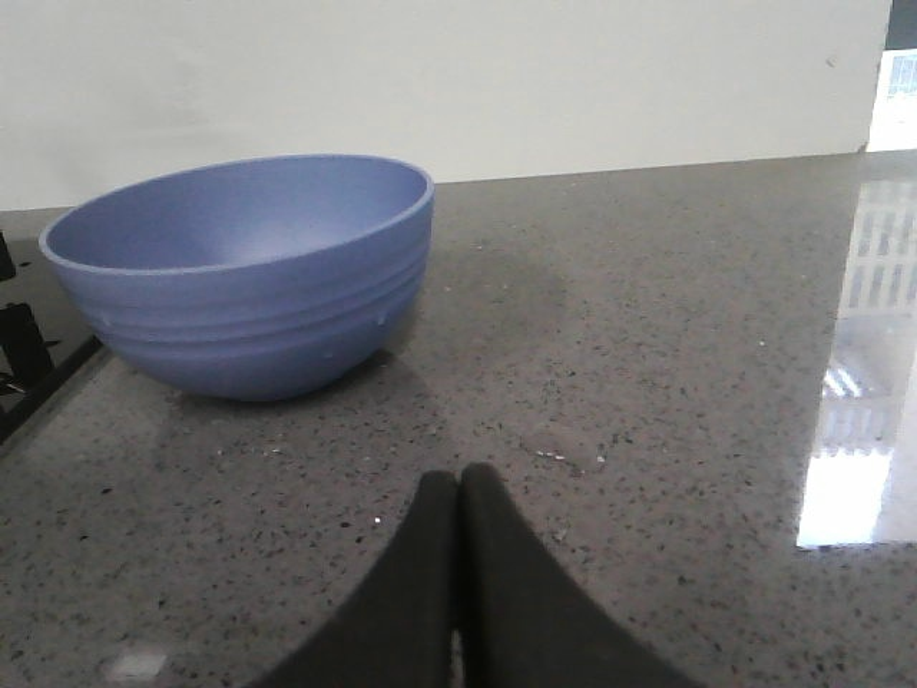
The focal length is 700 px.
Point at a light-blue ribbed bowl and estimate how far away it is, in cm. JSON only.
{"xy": [251, 274], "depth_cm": 21.8}
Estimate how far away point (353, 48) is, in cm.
51.3
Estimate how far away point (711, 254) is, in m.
0.388
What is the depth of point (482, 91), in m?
0.523
